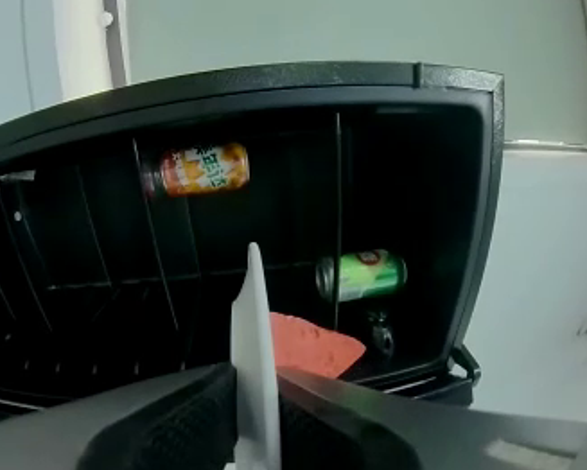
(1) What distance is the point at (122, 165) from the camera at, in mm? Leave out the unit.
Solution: 434
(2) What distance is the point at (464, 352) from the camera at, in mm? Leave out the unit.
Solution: 335
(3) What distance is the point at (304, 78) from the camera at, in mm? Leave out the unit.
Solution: 190
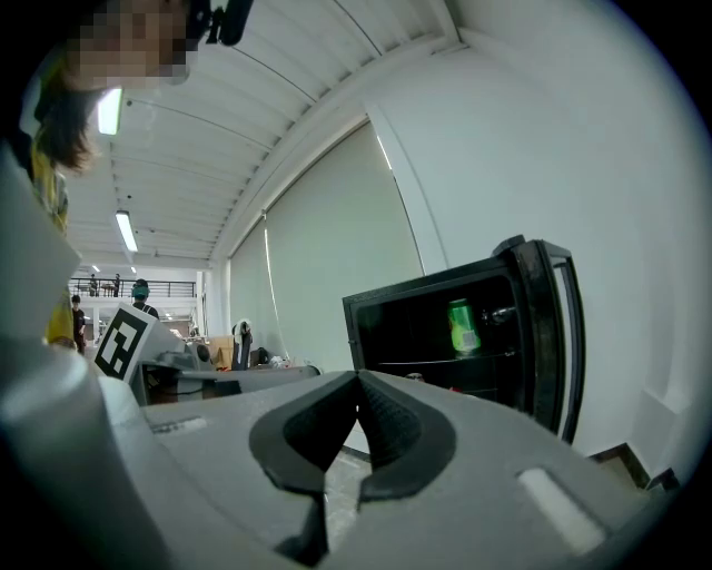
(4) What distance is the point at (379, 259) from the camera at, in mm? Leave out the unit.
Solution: 999
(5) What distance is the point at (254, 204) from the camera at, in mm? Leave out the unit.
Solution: 1917
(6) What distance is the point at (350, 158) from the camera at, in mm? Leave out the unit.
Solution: 1153
